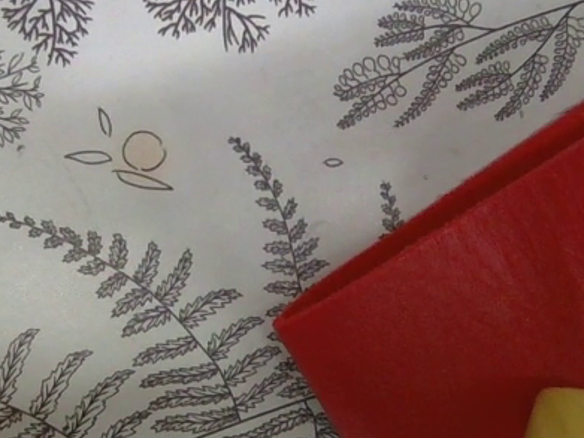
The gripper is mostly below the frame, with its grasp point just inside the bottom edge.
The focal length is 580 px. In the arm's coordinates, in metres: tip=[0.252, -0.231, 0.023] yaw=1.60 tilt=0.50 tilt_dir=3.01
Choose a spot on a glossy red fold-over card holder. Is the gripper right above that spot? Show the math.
Glossy red fold-over card holder: pixel (551, 272)
Spot straight below the gripper: (237, 406)
Gap right in the picture: about 0.049 m
Gap up in the picture: about 0.024 m
Picture right, in the arm's axes = (cos(yaw), sin(yaw)) = (cos(1.60), sin(1.60)) = (-0.029, 1.000)
Picture up, in the arm's axes = (-sin(yaw), cos(yaw)) = (-1.000, -0.029)
Move = gap right * picture right + gap up * picture up = 0.049 * (-0.029, 1.000) + 0.024 * (-1.000, -0.029) = (-0.025, 0.048) m
Target = tip + move = (0.252, -0.231) + (-0.025, 0.048) = (0.227, -0.183) m
Distance to move = sqrt((-0.025)^2 + 0.048^2) = 0.054 m
Lined up (within 0.02 m)? 0.054 >= 0.02, so no
